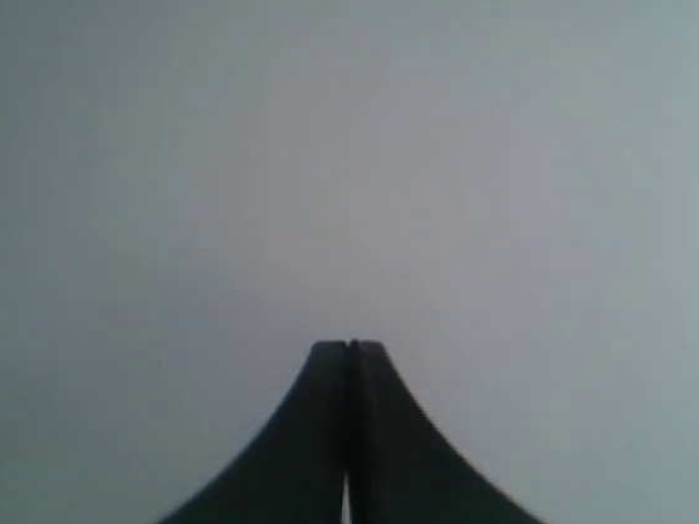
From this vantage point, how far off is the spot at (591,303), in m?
about 0.401 metres

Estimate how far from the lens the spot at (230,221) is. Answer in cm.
about 39.7 centimetres

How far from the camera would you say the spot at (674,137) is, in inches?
about 15.8 inches

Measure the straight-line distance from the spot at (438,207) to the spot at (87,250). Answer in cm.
about 22.7 centimetres

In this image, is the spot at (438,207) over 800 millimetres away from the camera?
no

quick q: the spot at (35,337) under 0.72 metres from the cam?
yes

